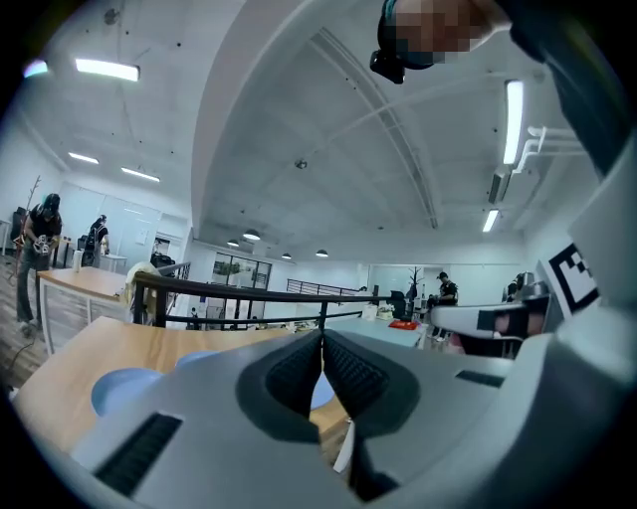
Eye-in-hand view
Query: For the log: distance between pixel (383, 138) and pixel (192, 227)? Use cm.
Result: It comes to 536.6 centimetres.
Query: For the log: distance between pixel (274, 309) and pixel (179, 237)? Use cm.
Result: It comes to 526.5 centimetres.
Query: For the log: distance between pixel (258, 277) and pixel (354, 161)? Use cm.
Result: It comes to 569.8 centimetres.
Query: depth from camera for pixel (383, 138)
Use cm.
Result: About 199.2 centimetres.
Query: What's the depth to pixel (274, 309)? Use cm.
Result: It's 719.8 centimetres away.
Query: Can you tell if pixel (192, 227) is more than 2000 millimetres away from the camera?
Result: Yes.
